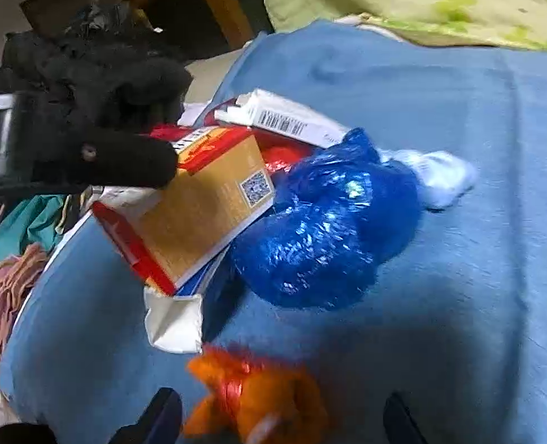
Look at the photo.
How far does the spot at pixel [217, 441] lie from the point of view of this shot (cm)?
12.3cm.
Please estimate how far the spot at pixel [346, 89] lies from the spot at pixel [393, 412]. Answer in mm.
422mm.
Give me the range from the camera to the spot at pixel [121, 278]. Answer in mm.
275mm.
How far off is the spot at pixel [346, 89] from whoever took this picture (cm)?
43.1cm.
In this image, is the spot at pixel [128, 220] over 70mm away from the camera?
Yes.
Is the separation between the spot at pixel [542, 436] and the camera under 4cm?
No.
